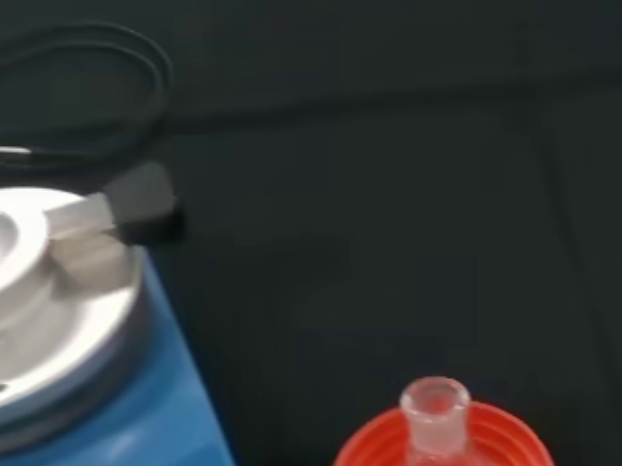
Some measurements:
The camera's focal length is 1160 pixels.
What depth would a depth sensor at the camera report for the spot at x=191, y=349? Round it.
24 inches
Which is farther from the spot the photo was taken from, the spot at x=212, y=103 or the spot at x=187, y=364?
the spot at x=212, y=103
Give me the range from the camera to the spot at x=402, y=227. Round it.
26 inches
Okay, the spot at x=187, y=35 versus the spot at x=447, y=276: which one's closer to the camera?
the spot at x=447, y=276
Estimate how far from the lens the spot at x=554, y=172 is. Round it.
27 inches
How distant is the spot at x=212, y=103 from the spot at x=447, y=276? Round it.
9 inches
